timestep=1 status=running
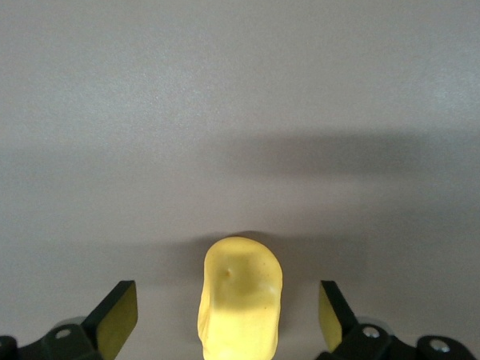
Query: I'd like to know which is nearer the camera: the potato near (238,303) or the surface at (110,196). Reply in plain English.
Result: Looking at the potato near (238,303) and the surface at (110,196), what sits nearer the lens is the potato near (238,303).
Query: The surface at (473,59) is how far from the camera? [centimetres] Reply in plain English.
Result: The distance from the camera to the surface at (473,59) is 19.1 centimeters.
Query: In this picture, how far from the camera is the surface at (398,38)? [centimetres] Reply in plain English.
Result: Measured from the camera, the surface at (398,38) is 19.3 centimeters away.
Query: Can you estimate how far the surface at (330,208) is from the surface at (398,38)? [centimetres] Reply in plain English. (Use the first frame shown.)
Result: The vector from the surface at (398,38) to the surface at (330,208) has a length of 11.7 centimeters.
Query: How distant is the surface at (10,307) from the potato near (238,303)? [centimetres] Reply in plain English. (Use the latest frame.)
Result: The segment joining the potato near (238,303) and the surface at (10,307) has a length of 19.4 centimeters.
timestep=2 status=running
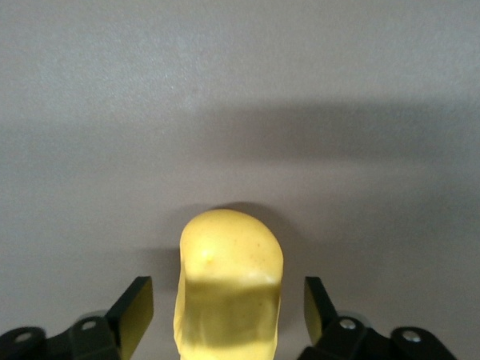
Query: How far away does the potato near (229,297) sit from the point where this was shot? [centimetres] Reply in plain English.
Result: The distance between the lens and the potato near (229,297) is 13.3 centimeters.
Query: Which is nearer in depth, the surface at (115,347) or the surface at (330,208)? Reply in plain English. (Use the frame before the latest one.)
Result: Of the surface at (115,347) and the surface at (330,208), the one in front from the camera's view is the surface at (115,347).
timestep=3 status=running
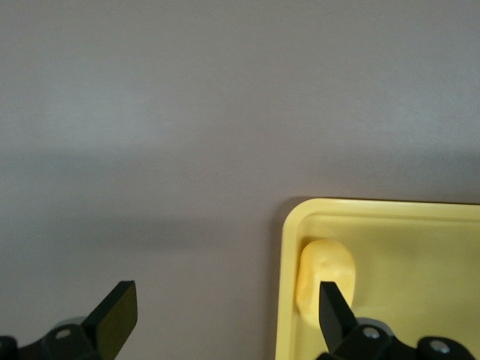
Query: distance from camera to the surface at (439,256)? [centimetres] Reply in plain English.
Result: From the look of it, the surface at (439,256) is 33.1 centimeters from the camera.
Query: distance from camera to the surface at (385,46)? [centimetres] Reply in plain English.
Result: Looking through the camera, the surface at (385,46) is about 31.3 centimeters away.
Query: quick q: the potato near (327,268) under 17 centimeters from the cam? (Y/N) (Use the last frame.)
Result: N
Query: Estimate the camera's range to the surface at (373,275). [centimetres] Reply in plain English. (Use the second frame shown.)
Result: Relative to the camera, the surface at (373,275) sits at a depth of 17.2 centimeters.
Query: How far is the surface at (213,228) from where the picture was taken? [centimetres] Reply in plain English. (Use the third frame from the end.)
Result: The depth of the surface at (213,228) is 22.2 centimeters.
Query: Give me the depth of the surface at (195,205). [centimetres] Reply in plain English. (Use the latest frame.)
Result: The estimated depth of the surface at (195,205) from the camera is 35.1 centimeters.
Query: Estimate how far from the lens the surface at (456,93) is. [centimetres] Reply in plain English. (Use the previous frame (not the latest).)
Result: Looking through the camera, the surface at (456,93) is about 14.9 centimeters away.
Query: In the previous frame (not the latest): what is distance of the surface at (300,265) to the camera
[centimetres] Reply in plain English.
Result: In camera coordinates, the surface at (300,265) has a depth of 17.4 centimeters.
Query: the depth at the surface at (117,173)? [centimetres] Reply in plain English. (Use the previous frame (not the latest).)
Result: The surface at (117,173) is at a depth of 17.1 centimeters.
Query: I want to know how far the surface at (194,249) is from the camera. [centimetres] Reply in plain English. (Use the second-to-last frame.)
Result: Along the camera's viewing axis, the surface at (194,249) is 13.7 centimeters out.
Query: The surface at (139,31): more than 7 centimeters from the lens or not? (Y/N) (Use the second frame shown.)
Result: Y
